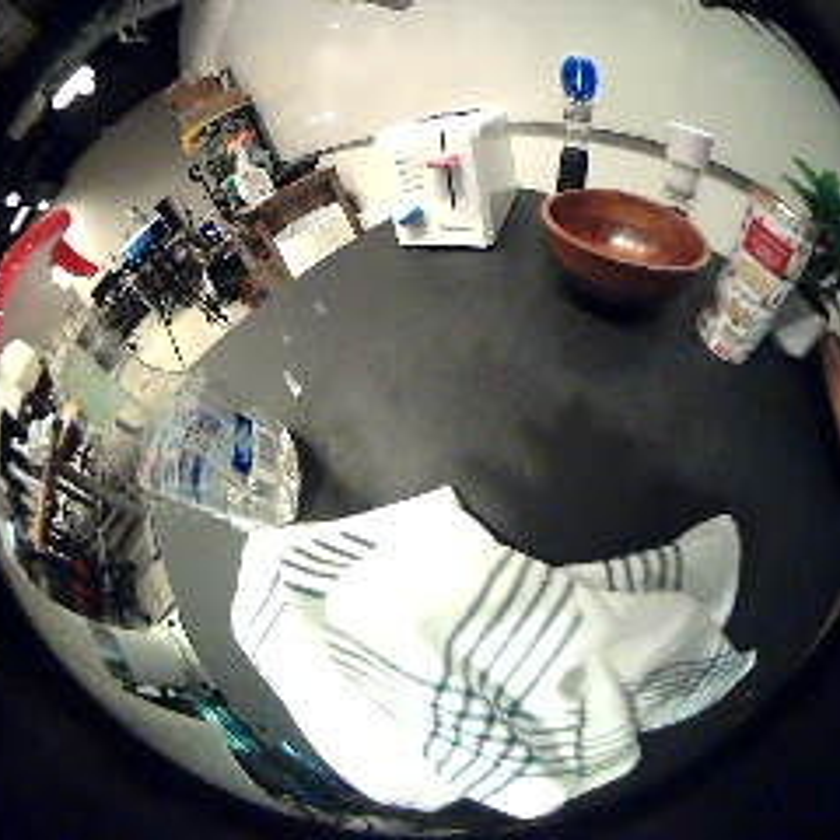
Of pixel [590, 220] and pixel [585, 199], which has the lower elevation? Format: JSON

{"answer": "pixel [590, 220]"}

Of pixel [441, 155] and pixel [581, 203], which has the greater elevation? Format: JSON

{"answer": "pixel [441, 155]"}

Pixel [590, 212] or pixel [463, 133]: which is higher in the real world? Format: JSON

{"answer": "pixel [463, 133]"}

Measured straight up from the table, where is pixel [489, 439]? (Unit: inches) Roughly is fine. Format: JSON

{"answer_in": 0}

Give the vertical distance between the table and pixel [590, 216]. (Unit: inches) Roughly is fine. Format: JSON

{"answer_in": 2}

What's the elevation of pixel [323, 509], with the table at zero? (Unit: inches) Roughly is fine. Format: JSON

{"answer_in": 0}

